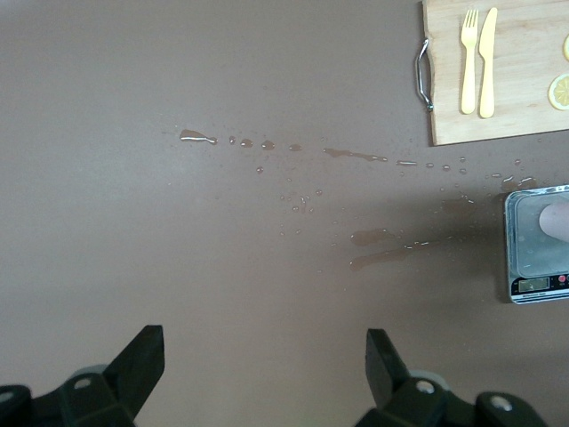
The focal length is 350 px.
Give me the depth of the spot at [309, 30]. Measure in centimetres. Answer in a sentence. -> From where the picture was taken, the spot at [309, 30] is about 56.8 cm away.
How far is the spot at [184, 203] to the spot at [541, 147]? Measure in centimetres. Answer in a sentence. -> The spot at [184, 203] and the spot at [541, 147] are 63.3 cm apart.
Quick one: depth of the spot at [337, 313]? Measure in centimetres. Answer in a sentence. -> The spot at [337, 313] appears at a camera distance of 63.1 cm.
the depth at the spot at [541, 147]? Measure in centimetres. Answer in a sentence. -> The range from the camera to the spot at [541, 147] is 59.8 cm.
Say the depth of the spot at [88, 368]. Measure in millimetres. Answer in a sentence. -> The distance from the camera to the spot at [88, 368] is 635 mm.
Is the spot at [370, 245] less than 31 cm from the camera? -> No
